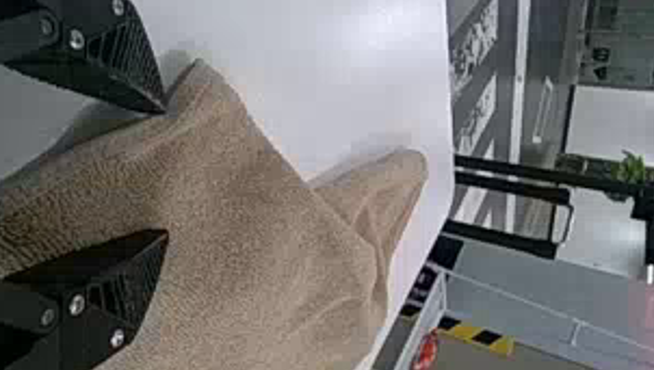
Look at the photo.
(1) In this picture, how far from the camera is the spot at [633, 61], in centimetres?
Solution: 708 centimetres
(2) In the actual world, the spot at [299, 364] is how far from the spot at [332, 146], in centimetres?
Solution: 16 centimetres
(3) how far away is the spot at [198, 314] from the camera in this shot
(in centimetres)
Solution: 24 centimetres
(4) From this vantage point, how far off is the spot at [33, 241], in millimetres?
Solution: 183 millimetres
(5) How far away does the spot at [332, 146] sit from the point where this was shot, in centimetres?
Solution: 36 centimetres
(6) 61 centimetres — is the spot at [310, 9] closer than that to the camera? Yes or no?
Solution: yes
